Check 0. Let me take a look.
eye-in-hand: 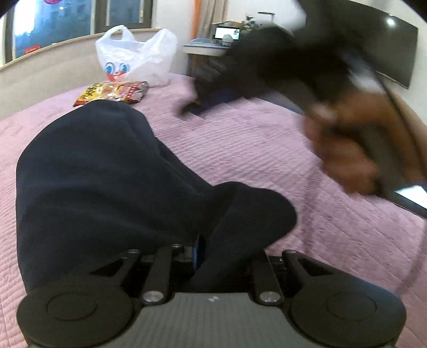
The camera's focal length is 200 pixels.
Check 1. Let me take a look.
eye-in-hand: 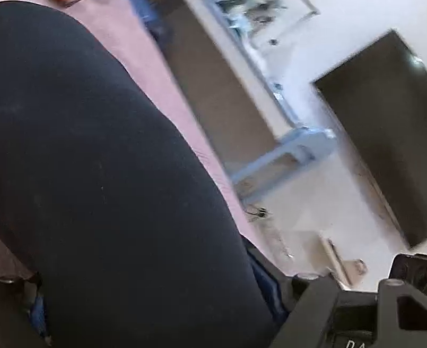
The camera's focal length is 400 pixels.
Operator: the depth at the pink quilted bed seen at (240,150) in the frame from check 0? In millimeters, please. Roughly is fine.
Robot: 387 millimetres
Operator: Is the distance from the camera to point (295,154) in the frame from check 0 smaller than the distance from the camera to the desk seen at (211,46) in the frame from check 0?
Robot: Yes
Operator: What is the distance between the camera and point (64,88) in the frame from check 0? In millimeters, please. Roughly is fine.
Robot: 1259 millimetres
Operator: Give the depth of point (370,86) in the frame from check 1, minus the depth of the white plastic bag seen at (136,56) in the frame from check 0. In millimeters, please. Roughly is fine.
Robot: 1115 millimetres
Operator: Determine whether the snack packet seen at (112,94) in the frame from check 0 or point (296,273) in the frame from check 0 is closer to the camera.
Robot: Point (296,273) in the frame from check 0
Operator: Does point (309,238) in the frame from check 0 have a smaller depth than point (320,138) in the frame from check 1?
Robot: Yes
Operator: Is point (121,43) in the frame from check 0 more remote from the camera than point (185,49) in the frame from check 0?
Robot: No
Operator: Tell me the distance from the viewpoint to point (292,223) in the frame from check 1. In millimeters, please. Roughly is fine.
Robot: 2049 millimetres
